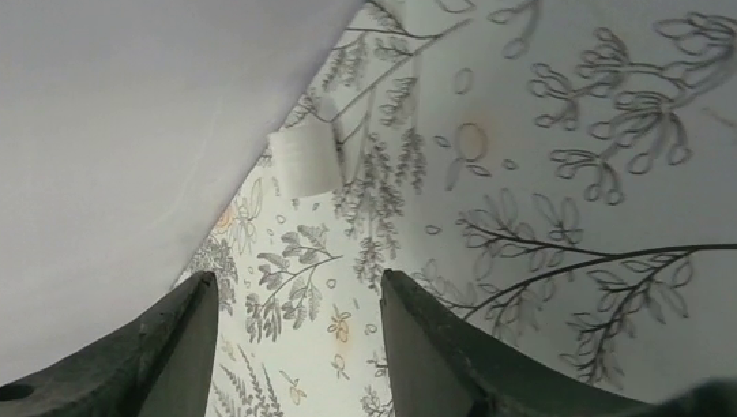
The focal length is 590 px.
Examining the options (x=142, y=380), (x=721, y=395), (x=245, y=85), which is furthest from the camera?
(x=245, y=85)

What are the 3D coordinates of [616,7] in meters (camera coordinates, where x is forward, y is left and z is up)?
(0.104, -0.041, 0.034)

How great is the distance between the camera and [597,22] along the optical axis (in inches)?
4.24

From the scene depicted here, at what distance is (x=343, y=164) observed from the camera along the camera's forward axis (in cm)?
18.3

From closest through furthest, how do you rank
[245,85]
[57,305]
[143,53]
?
[143,53] < [245,85] < [57,305]

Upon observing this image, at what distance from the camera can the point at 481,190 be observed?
0.454ft

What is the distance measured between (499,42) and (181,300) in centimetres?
8.3

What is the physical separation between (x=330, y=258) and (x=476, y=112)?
0.09 meters

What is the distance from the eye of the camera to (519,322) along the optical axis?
0.451 ft

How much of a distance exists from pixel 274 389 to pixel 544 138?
193 mm

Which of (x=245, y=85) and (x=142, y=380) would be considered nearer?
(x=142, y=380)

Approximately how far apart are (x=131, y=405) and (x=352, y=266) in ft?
0.39

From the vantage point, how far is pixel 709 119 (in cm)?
9.7

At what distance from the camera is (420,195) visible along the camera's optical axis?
0.16m

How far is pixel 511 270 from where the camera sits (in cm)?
13.6

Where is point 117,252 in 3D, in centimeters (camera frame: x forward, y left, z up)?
(26.6, 11.8, -2.1)

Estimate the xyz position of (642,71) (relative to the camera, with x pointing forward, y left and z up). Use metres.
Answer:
(0.103, -0.045, 0.023)

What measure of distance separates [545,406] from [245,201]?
199mm

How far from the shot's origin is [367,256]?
0.18 meters

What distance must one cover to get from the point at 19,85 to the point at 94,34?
2.2cm

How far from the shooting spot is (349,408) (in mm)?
214

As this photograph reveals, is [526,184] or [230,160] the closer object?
[526,184]
